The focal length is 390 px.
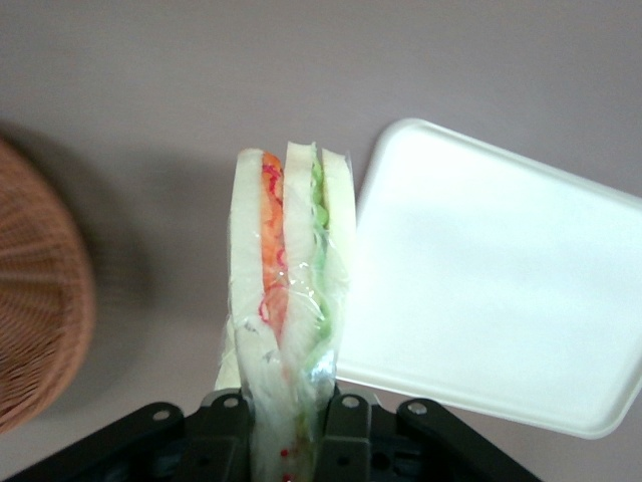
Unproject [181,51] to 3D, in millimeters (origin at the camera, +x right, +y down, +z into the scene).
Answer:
(-119, -162, 323)

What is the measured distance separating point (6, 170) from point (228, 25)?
201mm

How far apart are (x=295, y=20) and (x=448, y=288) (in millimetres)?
287

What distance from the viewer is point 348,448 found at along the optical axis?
9.0 centimetres

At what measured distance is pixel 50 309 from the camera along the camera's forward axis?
0.350 meters

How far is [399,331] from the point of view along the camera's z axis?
0.404 m

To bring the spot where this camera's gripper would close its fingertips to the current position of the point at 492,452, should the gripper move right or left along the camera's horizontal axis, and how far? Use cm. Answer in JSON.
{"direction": "right", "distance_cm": 5.3}

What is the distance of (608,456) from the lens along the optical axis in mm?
476

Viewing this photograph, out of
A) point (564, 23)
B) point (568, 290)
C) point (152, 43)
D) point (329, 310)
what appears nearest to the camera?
point (329, 310)

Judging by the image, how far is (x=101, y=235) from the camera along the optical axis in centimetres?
35.3

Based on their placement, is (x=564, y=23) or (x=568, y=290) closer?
(x=564, y=23)

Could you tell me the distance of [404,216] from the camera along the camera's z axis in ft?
1.225

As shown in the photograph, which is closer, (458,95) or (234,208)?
(234,208)

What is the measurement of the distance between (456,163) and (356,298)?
162 millimetres

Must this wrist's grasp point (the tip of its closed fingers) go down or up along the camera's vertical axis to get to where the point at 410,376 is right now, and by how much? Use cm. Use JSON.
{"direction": "down", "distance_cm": 8.7}

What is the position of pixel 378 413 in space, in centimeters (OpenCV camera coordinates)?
(1.6, 5.0, 11.6)

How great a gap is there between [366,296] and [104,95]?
11.62 inches

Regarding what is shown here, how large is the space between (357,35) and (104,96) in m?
0.220

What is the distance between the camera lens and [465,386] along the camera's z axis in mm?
429

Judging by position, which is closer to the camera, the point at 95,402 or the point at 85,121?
the point at 85,121

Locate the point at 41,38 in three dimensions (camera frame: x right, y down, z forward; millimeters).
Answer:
(-226, -166, 311)

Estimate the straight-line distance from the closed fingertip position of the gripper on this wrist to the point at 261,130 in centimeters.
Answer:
24.2

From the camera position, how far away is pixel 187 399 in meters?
0.403

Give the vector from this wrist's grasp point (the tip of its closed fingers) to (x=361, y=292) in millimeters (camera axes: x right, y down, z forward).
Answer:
(50, -6, 225)

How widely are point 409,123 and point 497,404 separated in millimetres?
326

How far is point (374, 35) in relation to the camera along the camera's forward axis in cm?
33.4

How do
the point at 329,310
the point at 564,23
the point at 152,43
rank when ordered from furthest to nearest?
the point at 564,23 > the point at 152,43 > the point at 329,310
